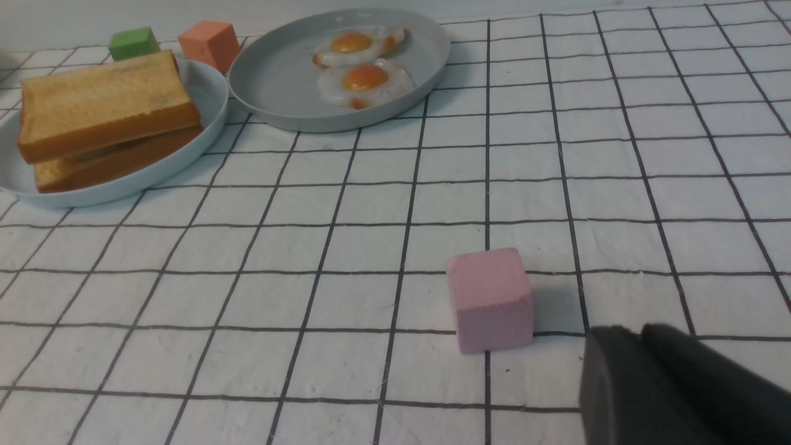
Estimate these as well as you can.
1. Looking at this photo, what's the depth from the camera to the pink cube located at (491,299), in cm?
24.7 centimetres
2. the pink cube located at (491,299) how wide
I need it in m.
0.035 metres
